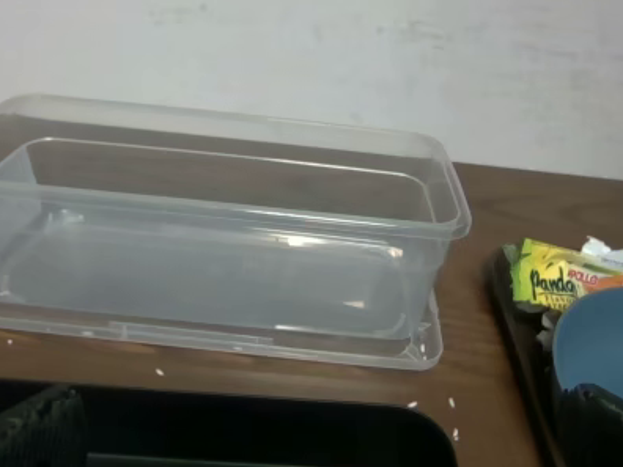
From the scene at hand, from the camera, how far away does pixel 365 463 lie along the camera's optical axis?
258mm

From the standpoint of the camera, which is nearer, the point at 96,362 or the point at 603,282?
the point at 96,362

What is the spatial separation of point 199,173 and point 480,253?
0.825ft

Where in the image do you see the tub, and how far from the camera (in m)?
(192, 231), 0.292 m

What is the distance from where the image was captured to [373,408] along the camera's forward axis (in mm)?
239

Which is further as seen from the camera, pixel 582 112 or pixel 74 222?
pixel 582 112

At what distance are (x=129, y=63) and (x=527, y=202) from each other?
18.21 inches

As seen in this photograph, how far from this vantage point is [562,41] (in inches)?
21.17

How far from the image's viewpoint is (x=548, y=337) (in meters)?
0.326

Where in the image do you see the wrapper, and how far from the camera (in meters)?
(570, 277), 0.348 meters

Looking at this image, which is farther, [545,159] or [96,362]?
[545,159]

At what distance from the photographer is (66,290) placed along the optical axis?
329mm

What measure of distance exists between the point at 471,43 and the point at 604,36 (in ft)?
0.464

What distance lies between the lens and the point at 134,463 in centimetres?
25.6

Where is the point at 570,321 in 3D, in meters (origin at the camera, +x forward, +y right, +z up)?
(0.307, 0.158, -0.054)

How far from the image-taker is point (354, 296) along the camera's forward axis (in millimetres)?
319

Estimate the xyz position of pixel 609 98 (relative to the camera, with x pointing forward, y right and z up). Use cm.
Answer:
(56.7, 33.7, 15.3)

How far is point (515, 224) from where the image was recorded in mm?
501

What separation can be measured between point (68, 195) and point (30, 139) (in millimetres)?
139
